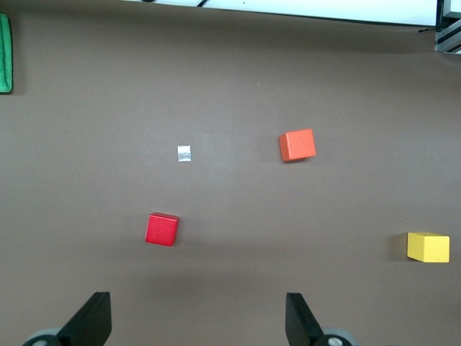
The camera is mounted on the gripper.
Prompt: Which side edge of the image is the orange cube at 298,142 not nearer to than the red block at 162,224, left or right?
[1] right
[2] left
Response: 2

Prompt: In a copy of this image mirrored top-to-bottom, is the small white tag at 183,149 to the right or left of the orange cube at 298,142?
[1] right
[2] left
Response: 2

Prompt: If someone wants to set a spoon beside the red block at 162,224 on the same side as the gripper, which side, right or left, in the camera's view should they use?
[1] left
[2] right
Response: 2

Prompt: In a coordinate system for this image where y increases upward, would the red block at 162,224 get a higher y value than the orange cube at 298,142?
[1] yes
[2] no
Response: 2

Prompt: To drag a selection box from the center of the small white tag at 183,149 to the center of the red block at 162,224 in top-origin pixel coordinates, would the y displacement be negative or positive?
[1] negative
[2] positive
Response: 2

